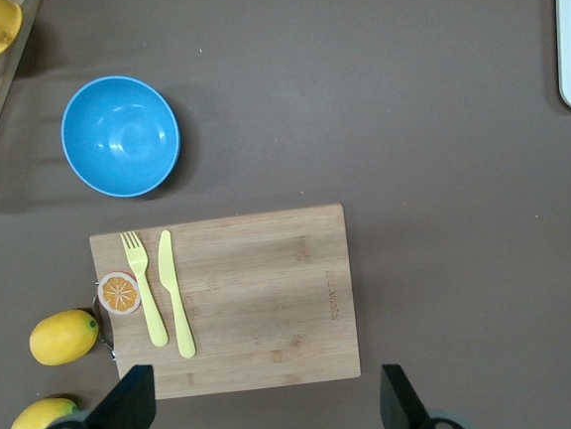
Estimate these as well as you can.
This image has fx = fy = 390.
Tell me how far into the scene the spot at pixel (238, 400) sits, measured from the camera. Use a full sentence.

The distance between the lens and the spot at pixel (238, 400) is 54 cm.

If you stretched a string from the spot at pixel (181, 224) straight to the cutting board located at (261, 294), how long would it be? Use a full sentence.

The cutting board located at (261, 294) lies at a distance from the spot at pixel (181, 224) of about 14 cm.

Find the depth of the cutting board located at (261, 294). Use a full sentence.

The distance from the camera to the cutting board located at (261, 294) is 50 cm.

how far apart the spot at pixel (44, 40) and the spot at pixel (273, 221)
Use a full sentence.

In the real scene, the spot at pixel (44, 40) and the spot at pixel (273, 221) are separated by 36 cm, point to point.

Tell me the distance from the viewpoint to the spot at pixel (273, 221). Use a full sentence.

From the lens, the spot at pixel (273, 221) is about 49 cm away.

